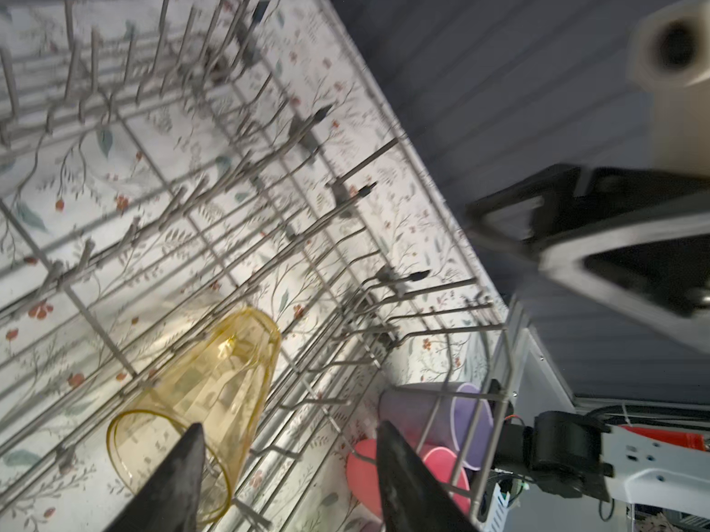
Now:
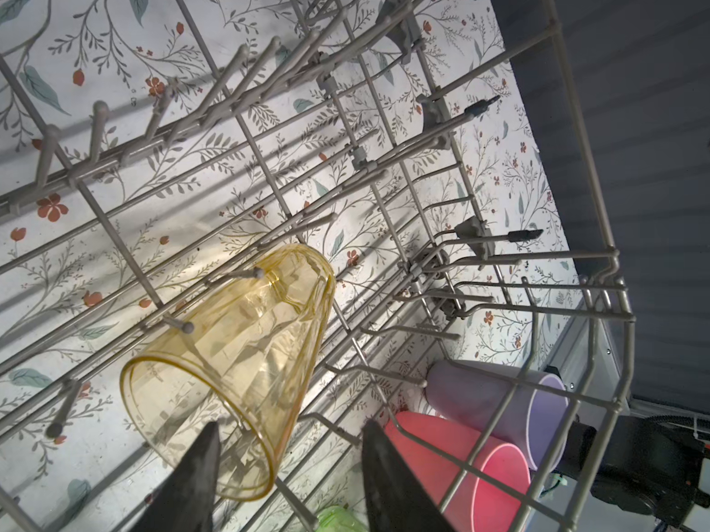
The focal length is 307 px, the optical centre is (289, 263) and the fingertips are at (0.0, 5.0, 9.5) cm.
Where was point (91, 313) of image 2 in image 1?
[76, 391]
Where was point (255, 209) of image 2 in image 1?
[210, 284]
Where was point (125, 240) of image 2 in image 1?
[103, 326]
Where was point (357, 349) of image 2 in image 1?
[306, 387]
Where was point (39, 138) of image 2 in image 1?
[31, 256]
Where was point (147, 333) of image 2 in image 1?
[125, 399]
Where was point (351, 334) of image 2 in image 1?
[301, 375]
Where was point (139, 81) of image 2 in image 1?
[108, 200]
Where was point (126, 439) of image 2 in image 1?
[110, 503]
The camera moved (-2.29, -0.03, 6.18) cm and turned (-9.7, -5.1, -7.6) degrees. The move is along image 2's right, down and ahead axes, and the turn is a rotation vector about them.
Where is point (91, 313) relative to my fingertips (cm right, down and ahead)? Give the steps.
In image 1: (76, 391)
Lens distortion: small
Without the rotation = (76, 391) rotated by (9.7, 5.1, 7.6) degrees = (112, 304)
Parallax in x = 112 - 91 = 21 px
Pixels from centre = 112 - 289 = -177 px
Depth = (focal length * move right - pixels from centre * move ahead) / parallax = (307 * (-2.29) - (-177) * 6.18) / 21 = (-703.03 - (-1093.86)) / 21 = 390.83 / 21 = 18.6 cm
Right of the camera: about -12.0 cm
Down from the camera: about 2.8 cm
From the fingertips = (right, down, depth) - fingertips = (-12.0, 2.8, 18.6) - (0.0, 5.0, 9.5) = (-12.0, -2.2, 9.1) cm
Would closing now pinch that exact spot? no
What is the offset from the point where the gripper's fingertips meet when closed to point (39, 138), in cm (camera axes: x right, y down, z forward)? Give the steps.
In image 1: (31, 256)
Lens distortion: small, but non-square pixels can throw off triangulation
Depth: about 18.9 cm
Right of the camera: about -15.5 cm
Down from the camera: about -7.2 cm
From the fingertips = (right, down, depth) - fingertips = (-15.5, -7.2, 18.9) - (0.0, 5.0, 9.5) = (-15.5, -12.2, 9.4) cm
Would closing now pinch that exact spot? no
